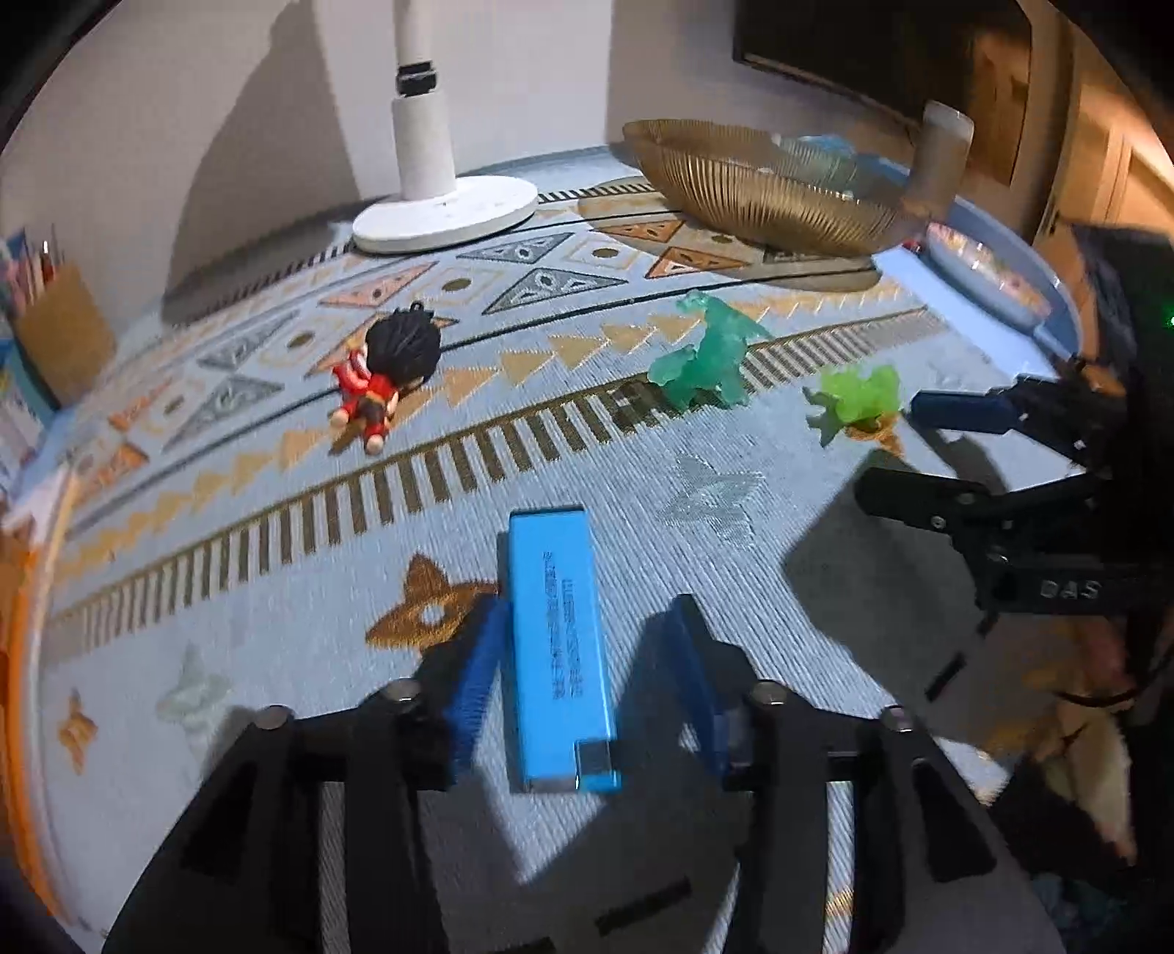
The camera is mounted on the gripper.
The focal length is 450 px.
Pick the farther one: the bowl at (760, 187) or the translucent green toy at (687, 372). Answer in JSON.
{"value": "bowl"}
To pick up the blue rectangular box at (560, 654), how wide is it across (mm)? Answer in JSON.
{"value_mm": 23}
